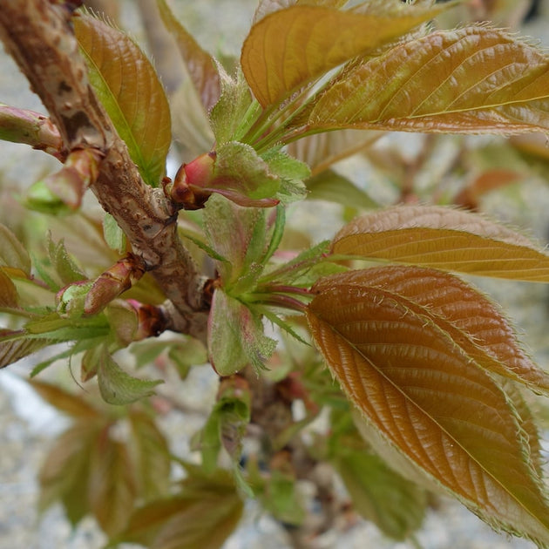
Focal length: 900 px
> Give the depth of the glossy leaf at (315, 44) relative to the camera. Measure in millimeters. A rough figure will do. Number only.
139
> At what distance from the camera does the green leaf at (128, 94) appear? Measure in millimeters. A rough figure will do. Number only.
173
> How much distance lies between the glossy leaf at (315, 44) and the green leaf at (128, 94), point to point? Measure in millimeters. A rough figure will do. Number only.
48
